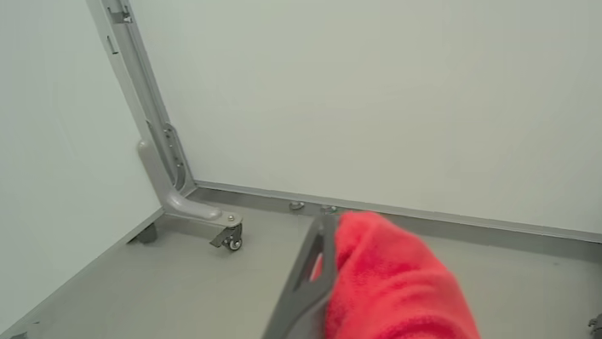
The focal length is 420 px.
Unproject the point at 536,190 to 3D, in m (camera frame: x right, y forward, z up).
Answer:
(0.414, 0.706, -0.037)

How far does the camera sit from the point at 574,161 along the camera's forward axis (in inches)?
25.81

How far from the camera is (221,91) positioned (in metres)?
0.922

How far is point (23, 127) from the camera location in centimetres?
72.7

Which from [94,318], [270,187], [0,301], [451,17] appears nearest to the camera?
[451,17]

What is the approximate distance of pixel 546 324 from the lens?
635mm

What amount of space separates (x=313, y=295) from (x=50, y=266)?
0.865 m

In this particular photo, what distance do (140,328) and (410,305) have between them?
842 mm

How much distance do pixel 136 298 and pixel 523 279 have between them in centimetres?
76.6

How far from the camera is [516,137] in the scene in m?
0.682

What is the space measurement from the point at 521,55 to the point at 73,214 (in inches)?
32.98

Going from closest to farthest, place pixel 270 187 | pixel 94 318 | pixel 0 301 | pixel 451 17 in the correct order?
pixel 451 17 → pixel 0 301 → pixel 94 318 → pixel 270 187

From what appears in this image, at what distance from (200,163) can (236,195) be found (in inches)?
5.86

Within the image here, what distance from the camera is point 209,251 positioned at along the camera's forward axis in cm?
96.7

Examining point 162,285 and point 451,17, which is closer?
point 451,17

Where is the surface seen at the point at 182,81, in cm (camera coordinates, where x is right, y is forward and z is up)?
(-26.3, 95.8, 19.5)

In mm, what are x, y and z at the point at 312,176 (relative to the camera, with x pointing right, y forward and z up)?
(27, 924, -17)

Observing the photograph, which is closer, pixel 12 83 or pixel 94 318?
pixel 12 83

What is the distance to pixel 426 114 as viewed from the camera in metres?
0.736

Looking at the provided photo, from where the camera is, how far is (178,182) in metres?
1.086

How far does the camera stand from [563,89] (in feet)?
2.017

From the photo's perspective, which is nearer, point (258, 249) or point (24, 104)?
point (24, 104)

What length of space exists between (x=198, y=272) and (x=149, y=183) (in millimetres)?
233
